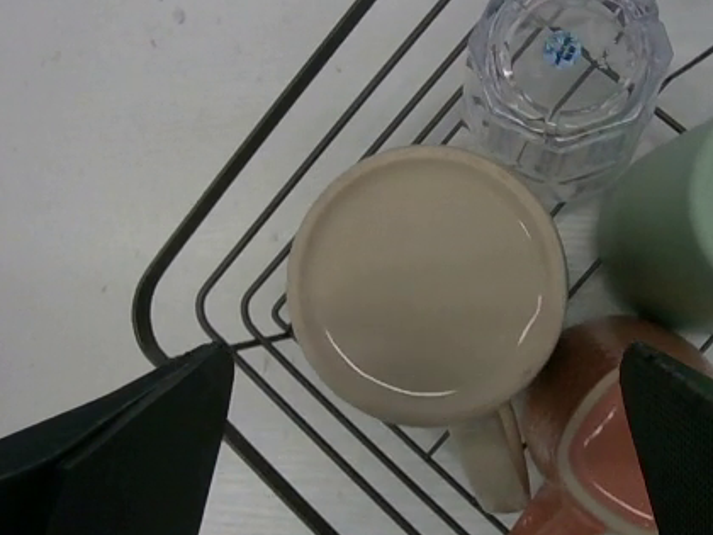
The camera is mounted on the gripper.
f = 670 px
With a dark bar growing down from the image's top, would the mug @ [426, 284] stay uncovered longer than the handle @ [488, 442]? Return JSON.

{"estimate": "no"}

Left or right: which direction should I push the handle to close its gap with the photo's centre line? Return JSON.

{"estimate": "left"}

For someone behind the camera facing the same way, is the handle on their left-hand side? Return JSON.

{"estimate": "no"}

